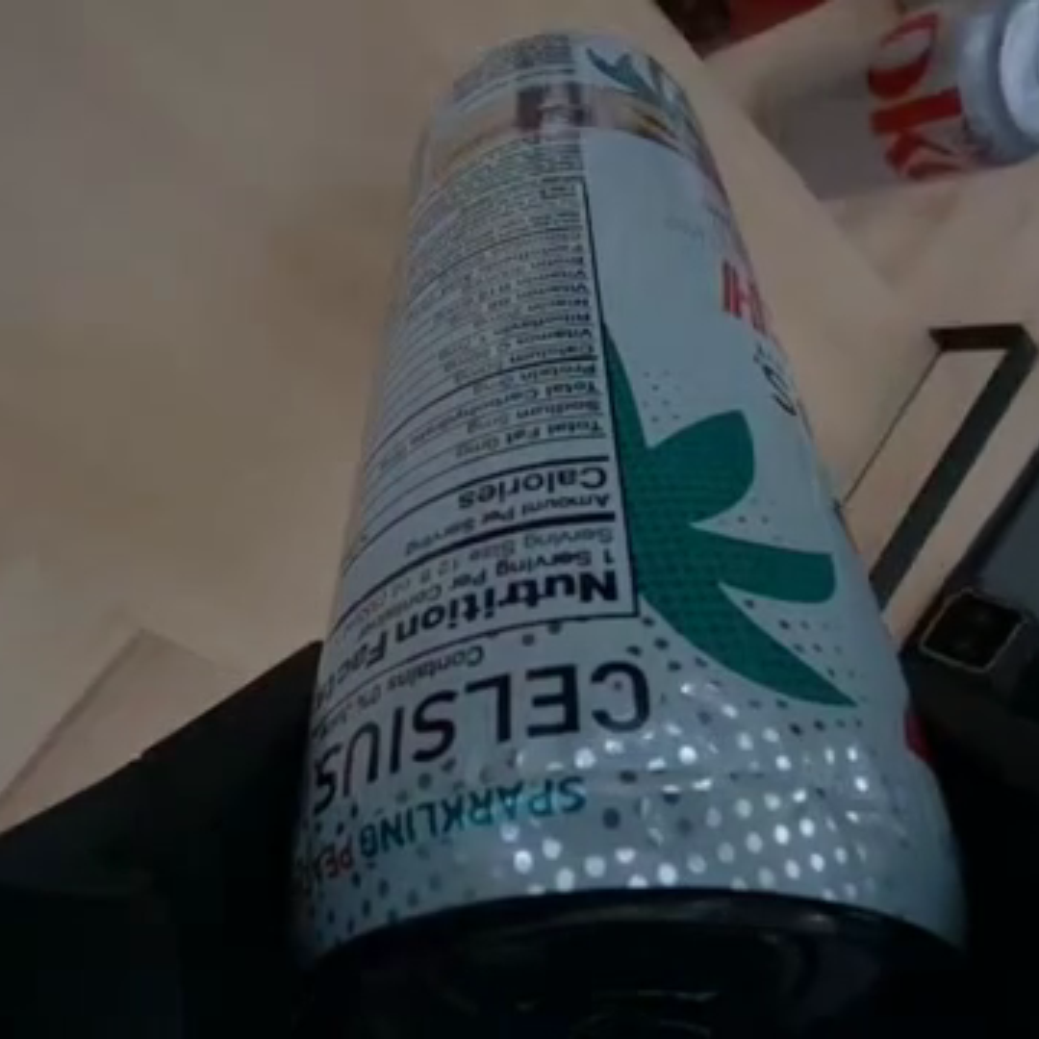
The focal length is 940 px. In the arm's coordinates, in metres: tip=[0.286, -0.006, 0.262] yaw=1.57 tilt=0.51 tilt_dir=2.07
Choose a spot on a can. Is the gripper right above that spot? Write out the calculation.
Can: at (587, 549)
Going straight down, the gripper lands at: (313, 554)
Error right in the picture ≈ -0.016 m (as if seen from straight overhead; perspective puts the point's pixel right of the landing spot)
Error up in the picture ≈ 0.021 m
Picture right, in the arm's axes = (cos(yaw), sin(yaw)) = (cos(1.57), sin(1.57)) = (0.001, 1.000)
Picture up, in the arm's axes = (-sin(yaw), cos(yaw)) = (-1.000, 0.001)
Move = error right × picture right + error up × picture up = -0.016 × (0.001, 1.000) + 0.021 × (-1.000, 0.001) = (-0.021, -0.016) m
Target = tip + move = (0.286, -0.006) + (-0.021, -0.016) = (0.265, -0.022) m
Distance to move = √((-0.021)² + (-0.016)²) = 0.026 m
Lined up (within 0.02 m)? 0.026 ≥ 0.02, so no
